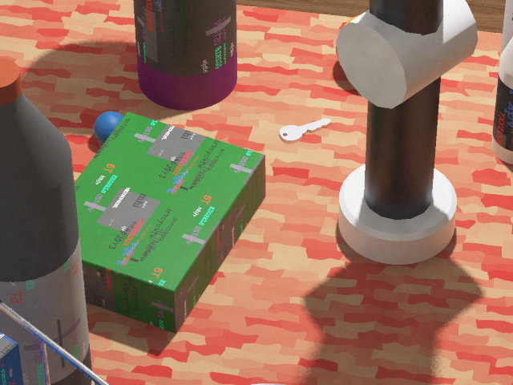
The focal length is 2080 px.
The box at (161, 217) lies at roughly 165 centimeters from the camera.
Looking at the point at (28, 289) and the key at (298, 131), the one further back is the key at (298, 131).
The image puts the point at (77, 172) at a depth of 175 centimeters.
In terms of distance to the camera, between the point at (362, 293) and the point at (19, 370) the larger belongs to the point at (362, 293).
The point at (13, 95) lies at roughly 138 centimeters from the camera.
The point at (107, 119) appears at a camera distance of 176 centimeters.
